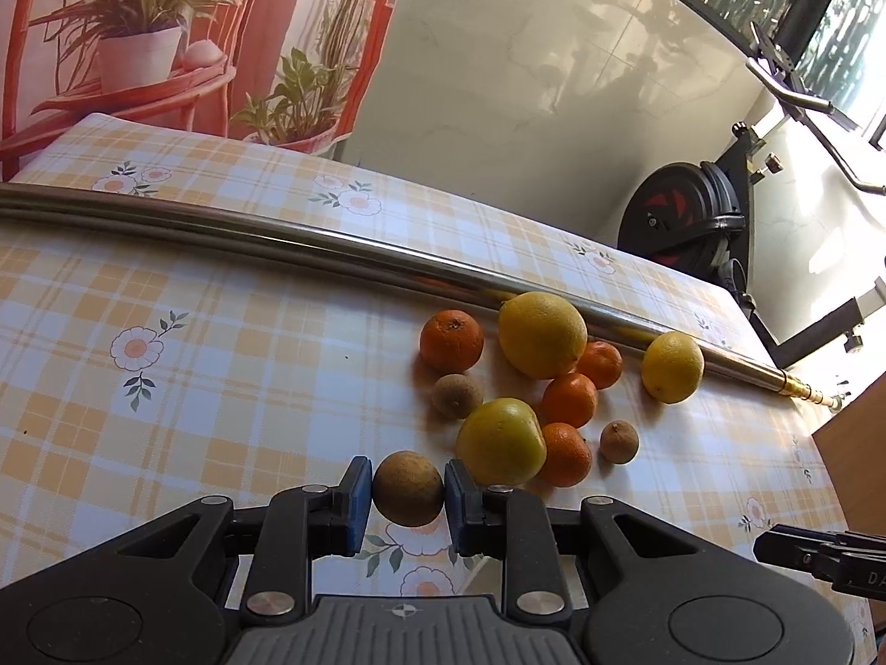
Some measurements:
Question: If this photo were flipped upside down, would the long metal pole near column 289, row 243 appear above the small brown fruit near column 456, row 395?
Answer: no

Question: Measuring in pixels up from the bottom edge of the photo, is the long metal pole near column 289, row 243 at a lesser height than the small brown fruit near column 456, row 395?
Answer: no

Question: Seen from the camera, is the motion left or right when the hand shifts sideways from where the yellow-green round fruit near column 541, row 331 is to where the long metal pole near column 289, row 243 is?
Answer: left

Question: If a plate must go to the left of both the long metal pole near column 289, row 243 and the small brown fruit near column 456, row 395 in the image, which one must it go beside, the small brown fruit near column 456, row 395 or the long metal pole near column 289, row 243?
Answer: the long metal pole

